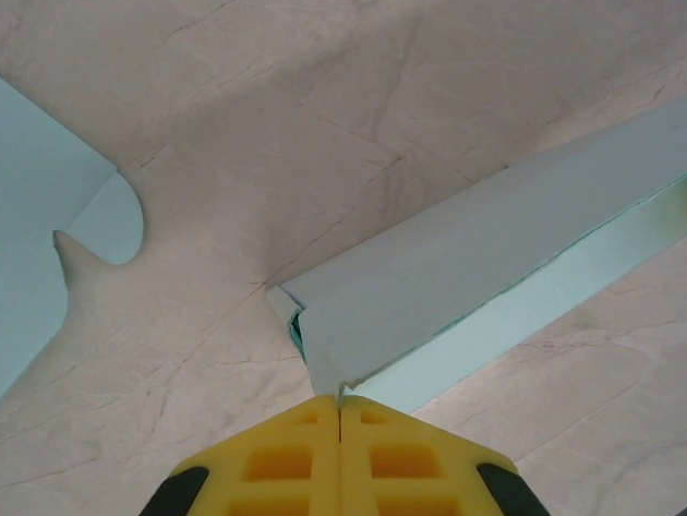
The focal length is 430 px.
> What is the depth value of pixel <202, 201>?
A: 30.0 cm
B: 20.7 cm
B: 20.7 cm
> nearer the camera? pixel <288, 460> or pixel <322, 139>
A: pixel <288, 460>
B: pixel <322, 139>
A: pixel <288, 460>
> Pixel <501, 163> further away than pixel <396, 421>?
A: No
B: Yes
B: Yes
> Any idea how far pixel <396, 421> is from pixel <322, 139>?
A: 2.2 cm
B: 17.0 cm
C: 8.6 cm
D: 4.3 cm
B: 17.0 cm
